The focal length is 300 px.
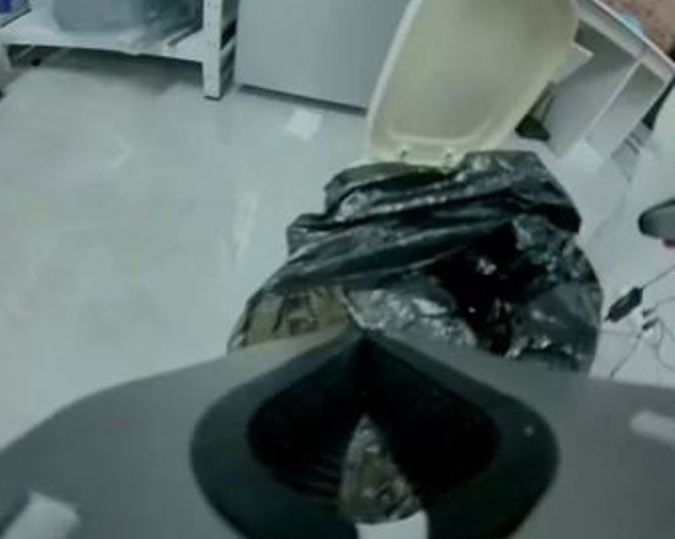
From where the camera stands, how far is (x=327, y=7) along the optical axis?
657 millimetres

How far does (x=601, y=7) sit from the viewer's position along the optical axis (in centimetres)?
56.4

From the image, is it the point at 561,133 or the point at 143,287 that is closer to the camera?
the point at 143,287

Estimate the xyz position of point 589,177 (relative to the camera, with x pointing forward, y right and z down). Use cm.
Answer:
(132.6, 142.6, -43.6)

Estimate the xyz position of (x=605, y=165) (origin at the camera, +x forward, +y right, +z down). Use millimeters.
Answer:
(1472, 1763, -572)

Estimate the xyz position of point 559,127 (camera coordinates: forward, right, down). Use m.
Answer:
(1.313, 1.265, -0.734)

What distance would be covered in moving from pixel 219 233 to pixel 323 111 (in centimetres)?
60.2

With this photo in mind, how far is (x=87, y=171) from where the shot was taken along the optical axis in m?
0.668

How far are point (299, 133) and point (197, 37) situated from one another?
0.477m

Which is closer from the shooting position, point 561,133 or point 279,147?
point 279,147

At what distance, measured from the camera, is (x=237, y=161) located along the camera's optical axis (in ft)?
2.624

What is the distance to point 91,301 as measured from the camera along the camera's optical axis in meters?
0.565

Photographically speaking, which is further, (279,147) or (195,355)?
(279,147)

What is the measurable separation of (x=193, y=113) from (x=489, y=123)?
911 millimetres

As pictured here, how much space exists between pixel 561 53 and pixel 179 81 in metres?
1.160

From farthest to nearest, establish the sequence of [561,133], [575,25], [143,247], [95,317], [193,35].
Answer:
1. [561,133]
2. [193,35]
3. [143,247]
4. [95,317]
5. [575,25]

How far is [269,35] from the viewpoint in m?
0.733

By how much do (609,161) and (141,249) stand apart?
2.564 meters

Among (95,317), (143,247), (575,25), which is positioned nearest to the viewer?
(575,25)

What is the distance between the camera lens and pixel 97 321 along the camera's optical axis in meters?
0.557

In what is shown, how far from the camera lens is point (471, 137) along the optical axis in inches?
12.58

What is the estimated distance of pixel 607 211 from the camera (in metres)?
1.218

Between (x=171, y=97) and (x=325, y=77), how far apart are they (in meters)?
0.544
